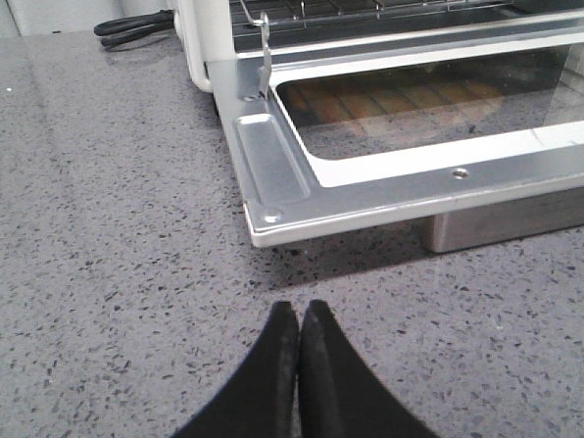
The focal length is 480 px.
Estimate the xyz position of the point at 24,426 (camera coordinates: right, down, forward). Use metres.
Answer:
(-0.082, 0.064, 0.153)

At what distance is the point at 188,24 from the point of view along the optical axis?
26.6 cm

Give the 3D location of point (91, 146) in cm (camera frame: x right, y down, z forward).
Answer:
(-12.4, -4.5, 30.2)

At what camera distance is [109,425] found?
152 millimetres

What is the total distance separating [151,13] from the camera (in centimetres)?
54.5

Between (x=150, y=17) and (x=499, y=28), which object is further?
(x=150, y=17)

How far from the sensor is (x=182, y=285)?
0.648ft

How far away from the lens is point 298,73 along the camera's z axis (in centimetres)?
27.6

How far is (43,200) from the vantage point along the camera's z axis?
255mm

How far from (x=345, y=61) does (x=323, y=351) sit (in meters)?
0.233

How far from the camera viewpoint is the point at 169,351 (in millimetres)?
172

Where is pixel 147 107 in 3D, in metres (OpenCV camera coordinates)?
(-0.103, -0.080, 0.346)

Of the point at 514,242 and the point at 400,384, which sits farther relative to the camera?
the point at 514,242

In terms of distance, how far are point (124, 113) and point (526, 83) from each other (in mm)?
283

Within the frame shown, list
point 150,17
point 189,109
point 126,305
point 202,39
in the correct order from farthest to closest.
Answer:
point 150,17 > point 189,109 > point 202,39 > point 126,305

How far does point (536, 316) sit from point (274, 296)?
0.095 metres

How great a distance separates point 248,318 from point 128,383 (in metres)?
0.045

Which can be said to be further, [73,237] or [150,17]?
[150,17]

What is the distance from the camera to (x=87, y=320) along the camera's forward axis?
18.6 centimetres

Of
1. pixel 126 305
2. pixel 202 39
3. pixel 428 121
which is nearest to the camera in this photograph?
pixel 126 305

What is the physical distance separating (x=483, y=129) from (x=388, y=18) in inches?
4.27

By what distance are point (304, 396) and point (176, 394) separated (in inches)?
3.18

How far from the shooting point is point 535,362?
0.158 meters
